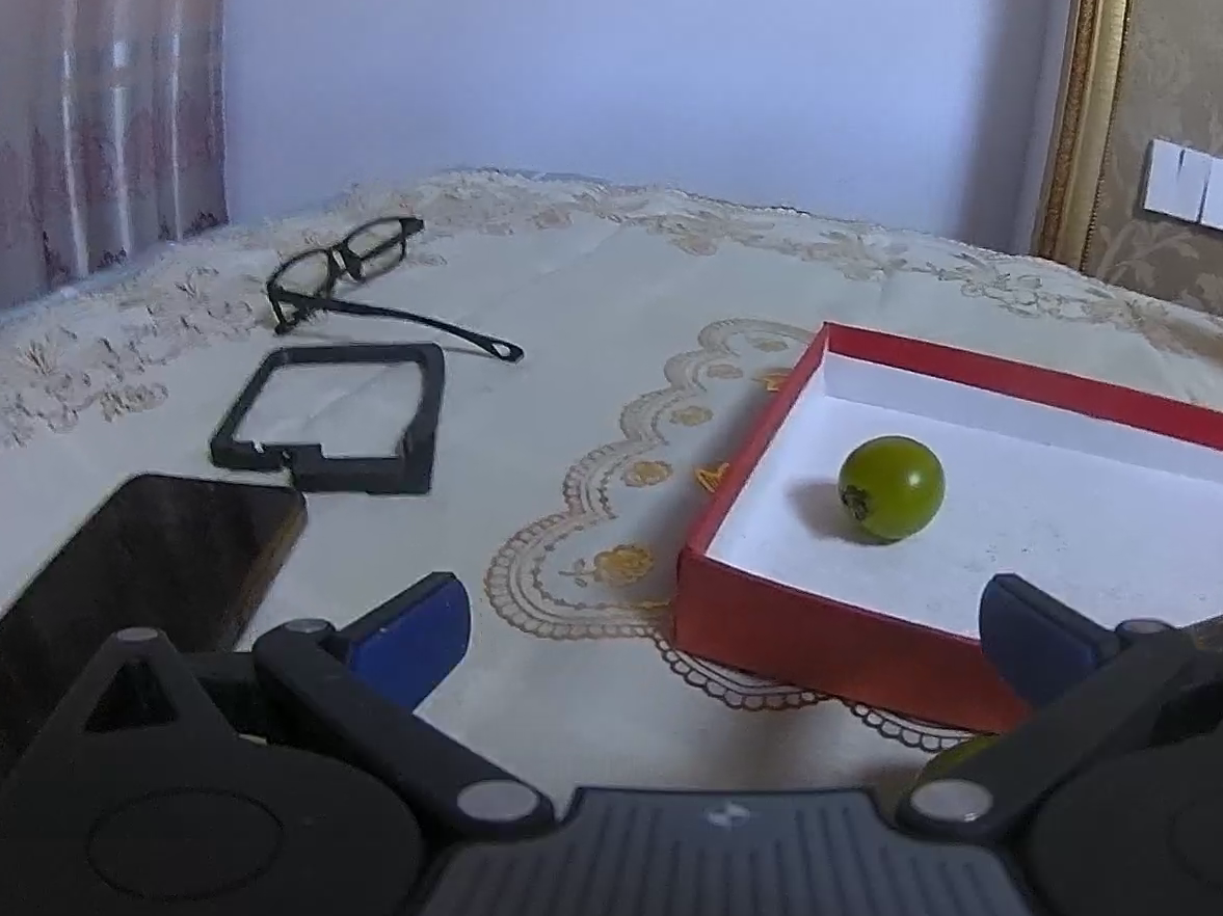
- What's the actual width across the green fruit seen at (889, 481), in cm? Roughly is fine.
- About 3 centimetres
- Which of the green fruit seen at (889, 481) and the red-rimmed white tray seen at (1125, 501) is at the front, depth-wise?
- The green fruit
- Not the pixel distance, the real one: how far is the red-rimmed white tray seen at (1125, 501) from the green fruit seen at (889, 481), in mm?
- About 124 millimetres
